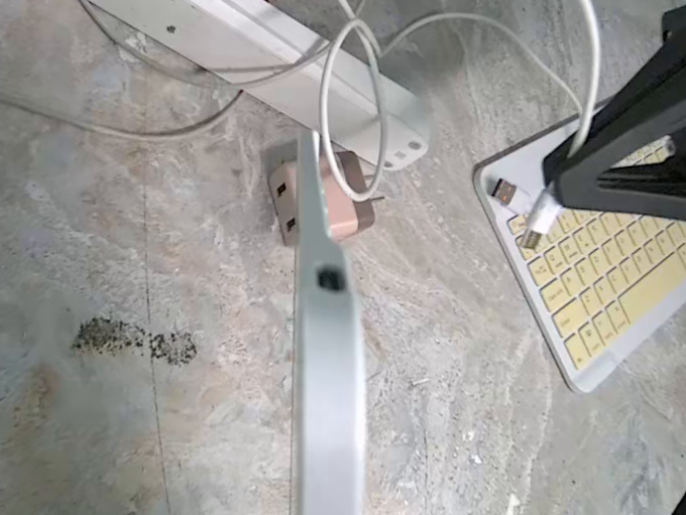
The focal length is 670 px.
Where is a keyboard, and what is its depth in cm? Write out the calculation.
Pixel: (616, 270)
Edges: (507, 151), (664, 321)
Span in the image = √((664 - 507)² + (321 - 151)²) = 231 px
Physical span ≈ 16.4 cm
Distance from the camera = focal length × physical span / span in the image = 670 × 16.4 / 231 = 47.6 cm
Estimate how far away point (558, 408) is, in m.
0.413
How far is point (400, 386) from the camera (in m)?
0.365
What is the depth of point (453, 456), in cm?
36.8
